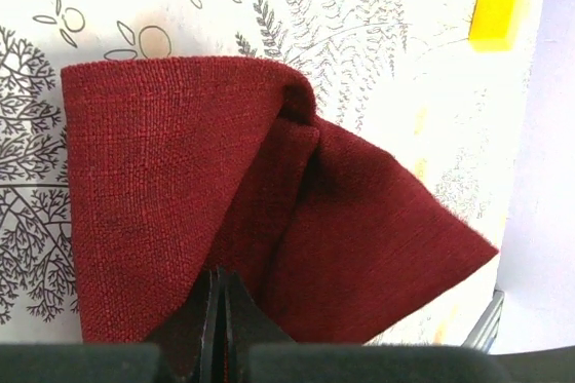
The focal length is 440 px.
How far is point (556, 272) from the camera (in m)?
0.610
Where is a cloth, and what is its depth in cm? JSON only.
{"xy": [221, 180], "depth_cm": 12.0}
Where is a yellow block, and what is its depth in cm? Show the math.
Pixel: (499, 12)
Endpoints: (475, 4), (521, 14)
Apparent span = sqrt((521 - 475)^2 + (14 - 4)^2) = 47 px
Real span: about 3.3 cm
Distance = focal length * real span / apparent span = 440 * 3.3 / 47 = 30.9 cm
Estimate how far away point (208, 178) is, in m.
0.116
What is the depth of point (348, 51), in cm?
19.9
